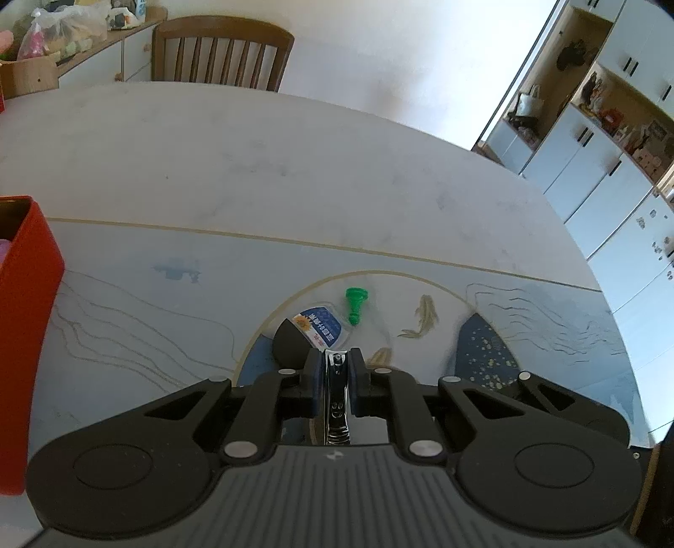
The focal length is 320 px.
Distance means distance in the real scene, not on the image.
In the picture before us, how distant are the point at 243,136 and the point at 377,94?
2.945 feet

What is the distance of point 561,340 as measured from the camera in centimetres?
28.5

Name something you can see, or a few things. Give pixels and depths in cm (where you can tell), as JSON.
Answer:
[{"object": "chrome nail clipper", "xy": [336, 401]}, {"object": "label", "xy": [320, 327], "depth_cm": 19.3}, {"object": "wooden chair", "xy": [225, 28], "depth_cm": 68.5}, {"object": "red box", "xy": [25, 321]}]

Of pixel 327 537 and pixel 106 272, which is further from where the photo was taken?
pixel 106 272

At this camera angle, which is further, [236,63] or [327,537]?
[236,63]

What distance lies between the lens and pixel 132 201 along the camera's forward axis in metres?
0.226

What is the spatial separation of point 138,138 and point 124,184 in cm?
8.2

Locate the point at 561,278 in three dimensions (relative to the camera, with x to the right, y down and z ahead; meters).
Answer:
(0.321, -0.004, 0.360)

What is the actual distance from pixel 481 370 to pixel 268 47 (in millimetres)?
1001

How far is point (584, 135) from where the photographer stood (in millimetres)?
1529

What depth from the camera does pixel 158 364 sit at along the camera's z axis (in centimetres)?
16.3

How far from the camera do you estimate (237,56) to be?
2.563 feet

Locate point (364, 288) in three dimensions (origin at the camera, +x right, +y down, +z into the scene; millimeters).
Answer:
(23, 6, 244)

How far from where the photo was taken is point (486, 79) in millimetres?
935

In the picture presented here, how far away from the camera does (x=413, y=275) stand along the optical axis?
0.268 metres

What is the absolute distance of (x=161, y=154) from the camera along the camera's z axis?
26.9 cm

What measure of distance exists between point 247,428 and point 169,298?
15.4cm

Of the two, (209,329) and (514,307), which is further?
(514,307)
